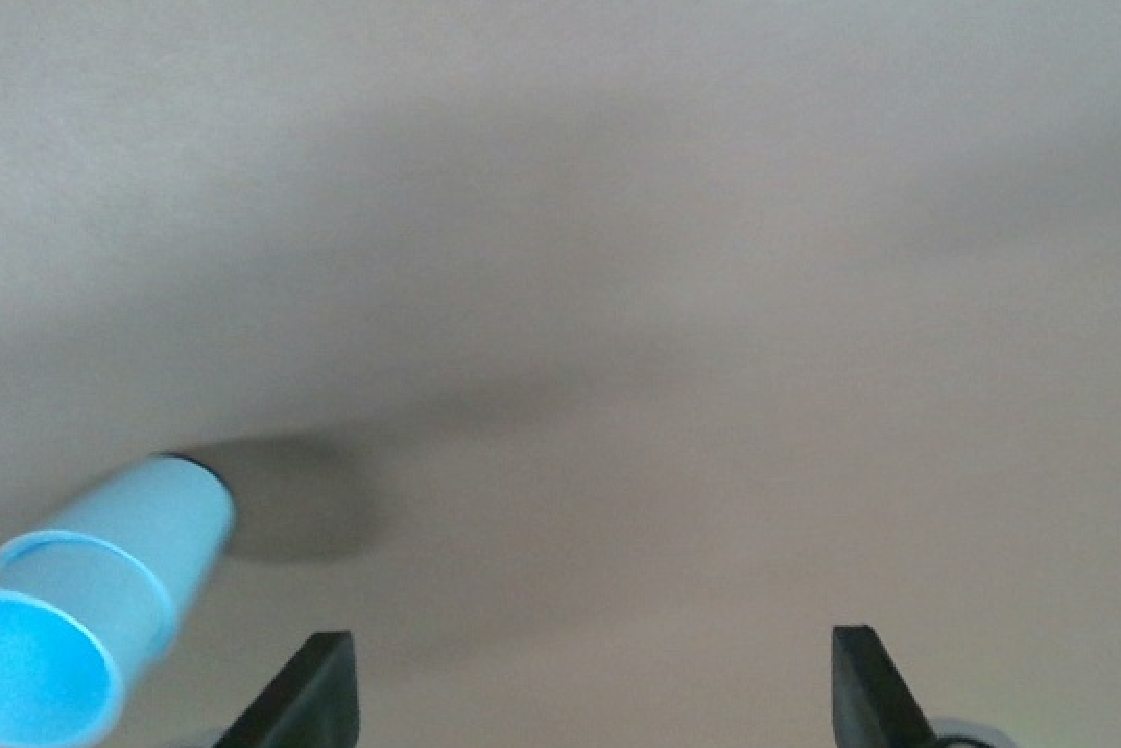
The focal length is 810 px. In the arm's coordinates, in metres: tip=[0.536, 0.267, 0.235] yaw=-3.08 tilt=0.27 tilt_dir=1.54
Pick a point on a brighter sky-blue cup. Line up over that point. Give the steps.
Brighter sky-blue cup: at (88, 596)
Where the gripper would land: (636, 281)
Offset right in the image: about -0.205 m
Offset up in the image: about -0.084 m
Image right, in the arm's axes = (cos(yaw), sin(yaw)) = (cos(-3.08), sin(-3.08)) = (-0.998, -0.062)
Image up, in the arm's axes = (-sin(yaw), cos(yaw)) = (0.062, -0.998)
Move = offset right * image right + offset up * image up = -0.205 * (-0.998, -0.062) + (-0.084) * (0.062, -0.998) = (0.199, 0.097) m
Target = tip + move = (0.536, 0.267) + (0.199, 0.097) = (0.735, 0.364) m
Length of the move = sqrt(0.199^2 + 0.097^2) = 0.221 m
Lined up to begin with (within 0.02 m)? 0.221 >= 0.02, so no
